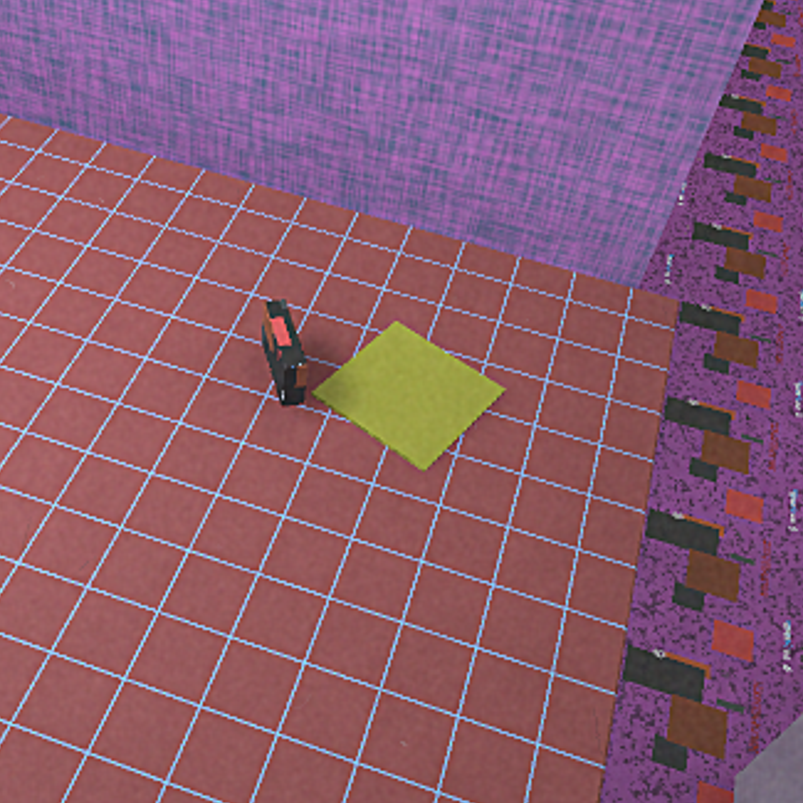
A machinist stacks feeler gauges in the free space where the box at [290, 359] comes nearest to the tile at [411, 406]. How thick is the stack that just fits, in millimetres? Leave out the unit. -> 7
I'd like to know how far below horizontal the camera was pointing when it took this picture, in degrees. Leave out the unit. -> 48
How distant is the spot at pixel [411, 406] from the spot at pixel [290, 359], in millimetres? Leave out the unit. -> 95
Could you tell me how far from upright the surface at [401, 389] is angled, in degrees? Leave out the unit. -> 90
